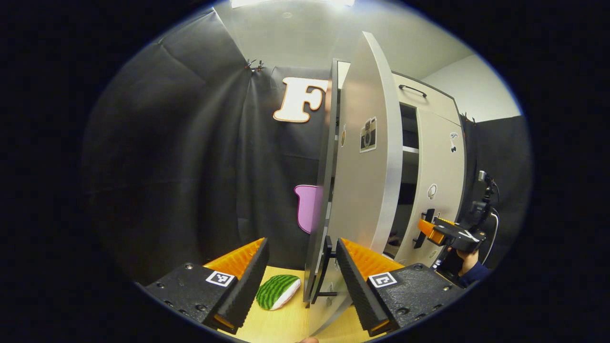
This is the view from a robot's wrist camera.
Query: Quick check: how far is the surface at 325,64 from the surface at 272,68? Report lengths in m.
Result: 0.313m
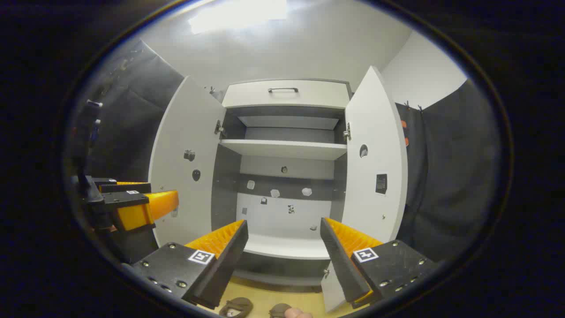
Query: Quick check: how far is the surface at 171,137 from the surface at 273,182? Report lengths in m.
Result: 0.534m
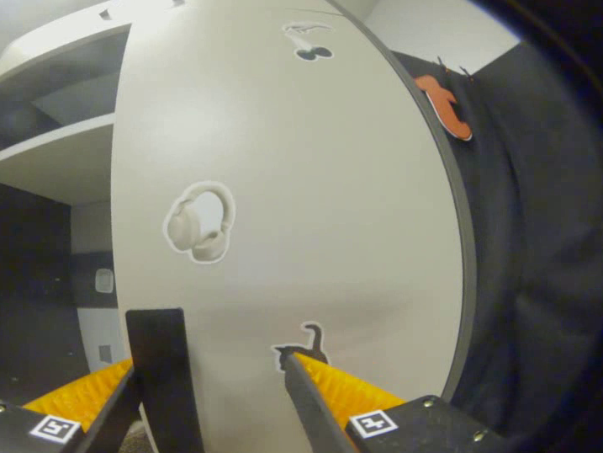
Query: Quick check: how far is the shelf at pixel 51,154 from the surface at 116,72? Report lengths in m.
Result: 0.170m
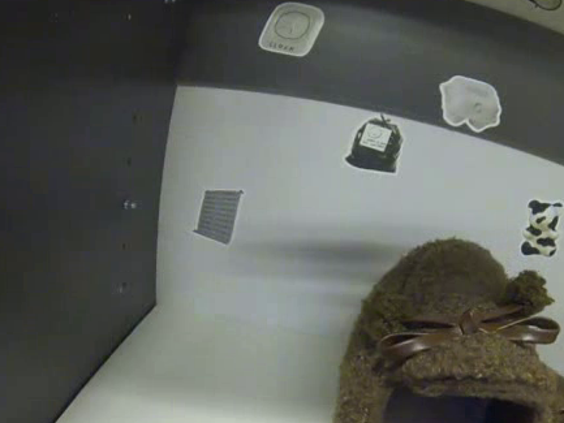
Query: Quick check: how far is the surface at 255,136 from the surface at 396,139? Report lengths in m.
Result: 0.096m
